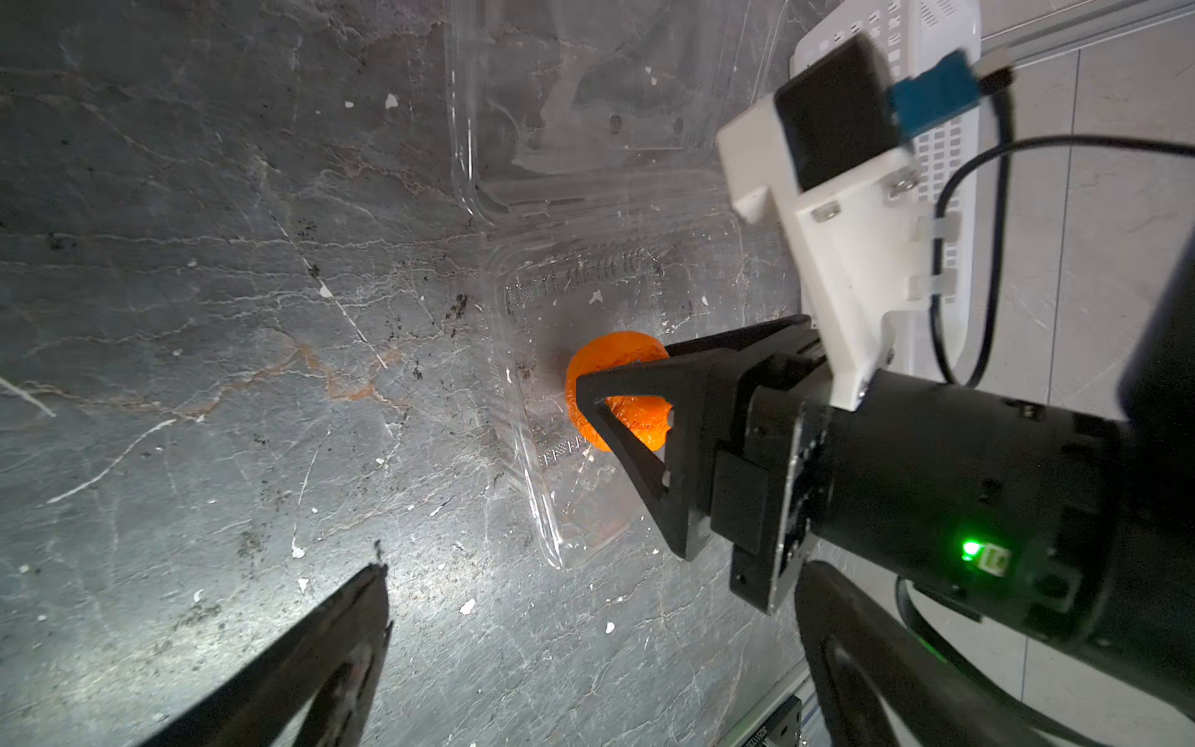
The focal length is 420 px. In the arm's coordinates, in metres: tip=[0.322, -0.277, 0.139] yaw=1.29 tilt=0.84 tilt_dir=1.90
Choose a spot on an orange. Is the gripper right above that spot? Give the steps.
Orange: at (641, 411)
Spot straight below the gripper: (410, 474)
Gap right in the image ~ 0.075 m
Gap up in the image ~ 0.026 m
Image right, in the arm's axes = (cos(yaw), sin(yaw)) = (cos(1.29), sin(1.29)) = (0.277, 0.961)
Image up, in the arm's axes = (-sin(yaw), cos(yaw)) = (-0.961, 0.277)
Move = gap right * image right + gap up * image up = 0.075 * (0.277, 0.961) + 0.026 * (-0.961, 0.277) = (-0.004, 0.079) m
Goal = tip + move = (0.322, -0.277) + (-0.004, 0.079) = (0.318, -0.198) m
Distance to move = sqrt((-0.004)**2 + 0.079**2) = 0.079 m
Lined up (within 0.02 m)? 0.079 >= 0.02, so no
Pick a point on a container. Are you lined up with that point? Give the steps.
Container: at (595, 94)
Spot straight below the gripper: (410, 474)
Gap right in the image ~ 0.102 m
Gap up in the image ~ 0.188 m
Image right, in the arm's axes = (cos(yaw), sin(yaw)) = (cos(1.29), sin(1.29)) = (0.277, 0.961)
Image up, in the arm's axes = (-sin(yaw), cos(yaw)) = (-0.961, 0.277)
Move = gap right * image right + gap up * image up = 0.102 * (0.277, 0.961) + 0.188 * (-0.961, 0.277) = (-0.152, 0.150) m
Goal = tip + move = (0.322, -0.277) + (-0.152, 0.150) = (0.170, -0.127) m
Distance to move = sqrt((-0.152)**2 + 0.150**2) = 0.214 m
Lined up (within 0.02 m)? 0.214 >= 0.02, so no
